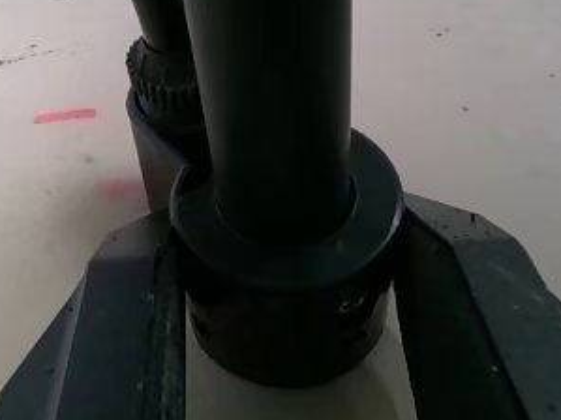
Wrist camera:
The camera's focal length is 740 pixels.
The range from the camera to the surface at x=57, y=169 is 0.123 m.
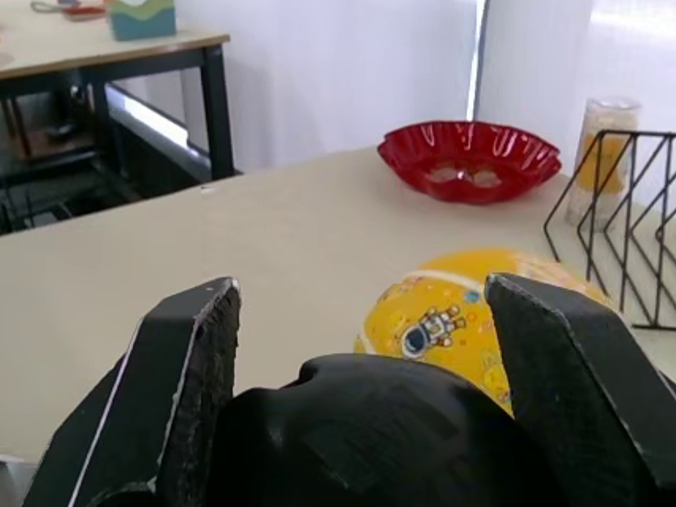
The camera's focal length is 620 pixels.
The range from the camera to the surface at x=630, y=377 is 0.066 m.
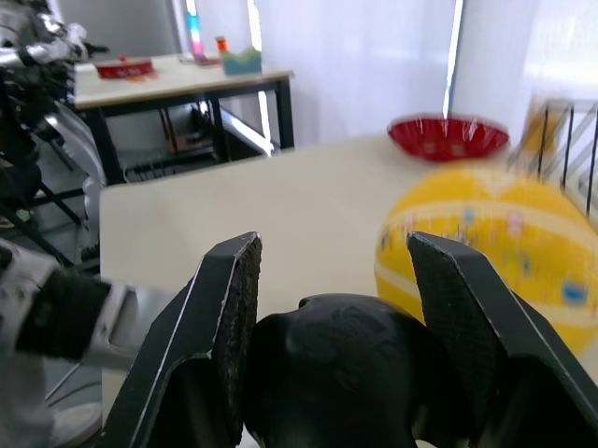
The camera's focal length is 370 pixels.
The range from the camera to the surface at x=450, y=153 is 0.702 m.
